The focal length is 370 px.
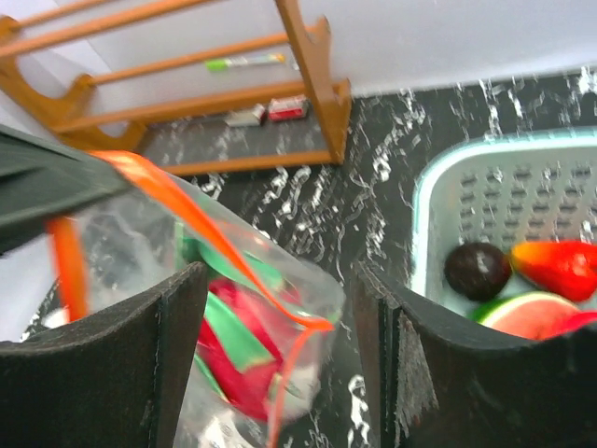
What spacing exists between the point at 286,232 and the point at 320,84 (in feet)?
0.70

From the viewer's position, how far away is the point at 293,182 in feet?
1.99

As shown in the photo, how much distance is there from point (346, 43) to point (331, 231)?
333 mm

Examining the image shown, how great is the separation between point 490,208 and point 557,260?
78 millimetres

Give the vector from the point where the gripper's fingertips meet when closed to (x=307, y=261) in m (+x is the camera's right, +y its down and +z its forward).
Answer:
(0.019, 0.031, 0.364)

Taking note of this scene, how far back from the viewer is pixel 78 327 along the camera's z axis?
0.08 m

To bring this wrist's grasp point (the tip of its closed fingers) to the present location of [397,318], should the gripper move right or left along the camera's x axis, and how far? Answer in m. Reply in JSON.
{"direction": "right", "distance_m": 0.033}

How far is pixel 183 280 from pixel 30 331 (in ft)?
2.18

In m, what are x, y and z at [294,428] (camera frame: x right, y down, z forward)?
(-0.005, 0.222, 0.402)

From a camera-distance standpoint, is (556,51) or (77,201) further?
(556,51)

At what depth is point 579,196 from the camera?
32.7 centimetres

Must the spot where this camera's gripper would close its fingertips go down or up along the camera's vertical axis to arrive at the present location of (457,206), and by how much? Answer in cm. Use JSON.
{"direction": "up", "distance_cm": 3.7}

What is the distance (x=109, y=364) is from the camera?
69 millimetres

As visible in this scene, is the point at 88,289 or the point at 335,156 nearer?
the point at 88,289

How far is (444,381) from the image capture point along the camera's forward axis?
2.58 inches

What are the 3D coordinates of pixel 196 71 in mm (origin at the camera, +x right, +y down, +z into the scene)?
(-169, -256, 598)

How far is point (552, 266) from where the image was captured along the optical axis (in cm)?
35.0

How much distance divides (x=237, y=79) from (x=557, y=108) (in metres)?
0.47

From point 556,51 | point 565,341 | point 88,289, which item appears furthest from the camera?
point 556,51

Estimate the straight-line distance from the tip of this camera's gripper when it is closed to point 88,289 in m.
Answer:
0.11

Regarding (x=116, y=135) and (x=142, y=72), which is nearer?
(x=142, y=72)

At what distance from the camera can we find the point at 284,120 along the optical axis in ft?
2.29

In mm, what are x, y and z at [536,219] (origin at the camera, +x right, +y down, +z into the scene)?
(237, -8, 362)

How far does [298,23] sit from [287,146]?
0.849ft

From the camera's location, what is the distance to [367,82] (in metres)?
0.67

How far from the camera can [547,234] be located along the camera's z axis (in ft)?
1.22

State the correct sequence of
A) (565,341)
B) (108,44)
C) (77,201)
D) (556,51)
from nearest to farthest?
(565,341) → (77,201) → (556,51) → (108,44)
